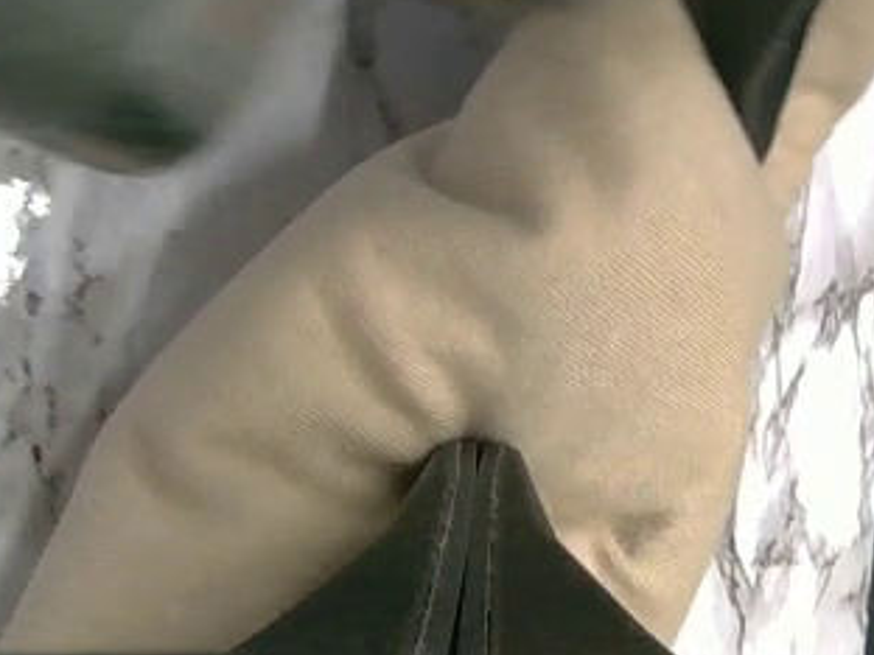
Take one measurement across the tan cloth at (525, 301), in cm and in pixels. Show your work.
Real size ~ 6.6 cm
Edge pixels: (316, 202), (751, 409)
Size in the image = sqrt((751 - 316)**2 + (409 - 202)**2) = 482 px
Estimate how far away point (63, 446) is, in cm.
14.3
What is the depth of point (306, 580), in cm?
13.6
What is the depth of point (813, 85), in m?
0.18
